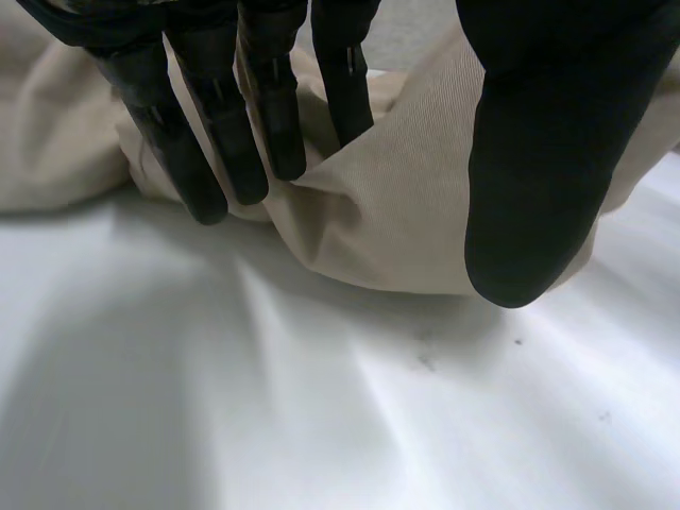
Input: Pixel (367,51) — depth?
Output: The camera is 77.4 cm from pixel (367,51).
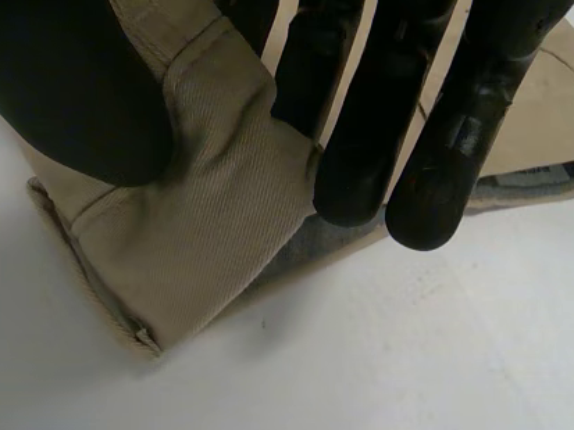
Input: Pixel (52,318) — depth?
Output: The camera is 15.1 cm from pixel (52,318).
